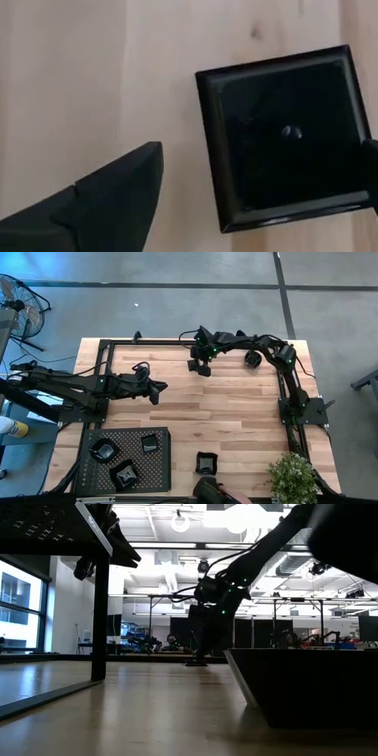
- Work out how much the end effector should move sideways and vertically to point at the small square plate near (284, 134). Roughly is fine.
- 5 mm right / 7 mm up
